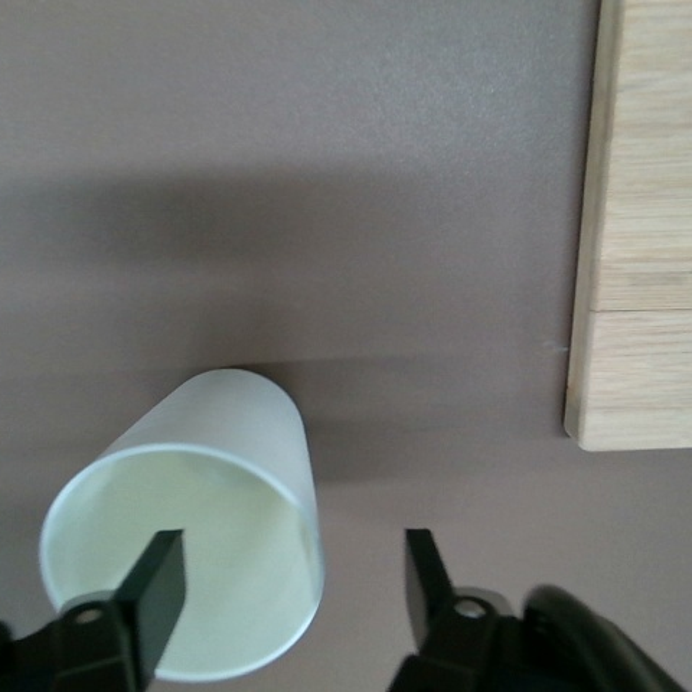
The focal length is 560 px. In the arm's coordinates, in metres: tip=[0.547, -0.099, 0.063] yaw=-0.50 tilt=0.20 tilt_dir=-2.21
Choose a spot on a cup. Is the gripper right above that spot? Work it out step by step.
Cup: at (245, 511)
Going straight down, the gripper lands at: (291, 542)
Gap right in the image: about -0.020 m
Gap up in the image: about -0.013 m, after correcting for the viewing angle (in raw pixels, the point is above the landing spot)
Image right, in the arm's axes = (cos(yaw), sin(yaw)) = (cos(-0.50), sin(-0.50)) = (0.878, -0.479)
Image up, in the arm's axes = (-sin(yaw), cos(yaw)) = (0.479, 0.878)
Move = gap right * image right + gap up * image up = -0.020 * (0.878, -0.479) + (-0.013) * (0.479, 0.878) = (-0.024, -0.002) m
New position = tip + move = (0.547, -0.099) + (-0.024, -0.002) = (0.523, -0.101) m
Length of the move = sqrt((-0.024)^2 + (-0.002)^2) = 0.024 m
Lined up (within 0.02 m)? 0.024 >= 0.02, so no
